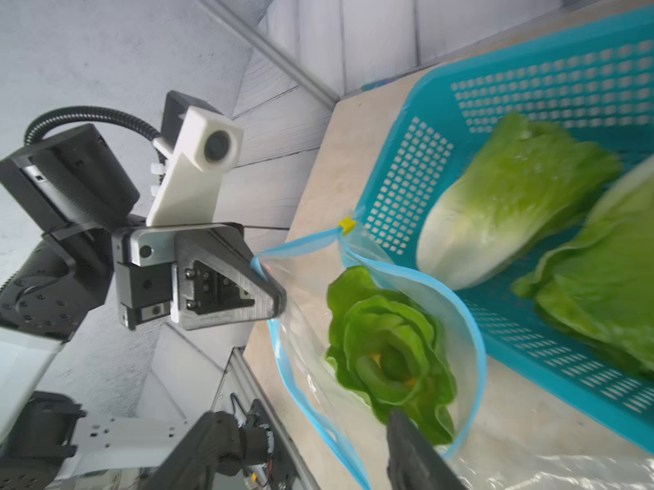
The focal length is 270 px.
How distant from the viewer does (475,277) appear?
28.6 centimetres

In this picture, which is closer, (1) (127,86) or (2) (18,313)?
(2) (18,313)

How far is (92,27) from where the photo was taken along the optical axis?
18.77 inches

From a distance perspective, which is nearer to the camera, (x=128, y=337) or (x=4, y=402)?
(x=4, y=402)

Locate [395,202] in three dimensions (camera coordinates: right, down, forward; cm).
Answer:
(9.3, -5.3, 39.2)

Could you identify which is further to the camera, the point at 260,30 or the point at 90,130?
the point at 260,30

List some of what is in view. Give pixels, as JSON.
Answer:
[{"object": "zipper bag", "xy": [478, 339]}]

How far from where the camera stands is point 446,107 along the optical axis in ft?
1.226

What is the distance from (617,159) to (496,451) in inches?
10.53

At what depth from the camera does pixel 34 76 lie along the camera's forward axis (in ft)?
1.470

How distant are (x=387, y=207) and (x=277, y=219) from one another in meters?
0.424

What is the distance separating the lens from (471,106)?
35.8cm

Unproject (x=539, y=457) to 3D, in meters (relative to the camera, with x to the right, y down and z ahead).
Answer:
(0.195, 0.183, 0.260)

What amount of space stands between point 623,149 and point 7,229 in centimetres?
89.6

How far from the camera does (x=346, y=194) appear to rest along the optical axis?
59.3 cm

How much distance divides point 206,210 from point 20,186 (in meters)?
0.126

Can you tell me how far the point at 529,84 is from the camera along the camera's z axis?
0.980 feet

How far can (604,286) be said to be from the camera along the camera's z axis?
18.3 cm
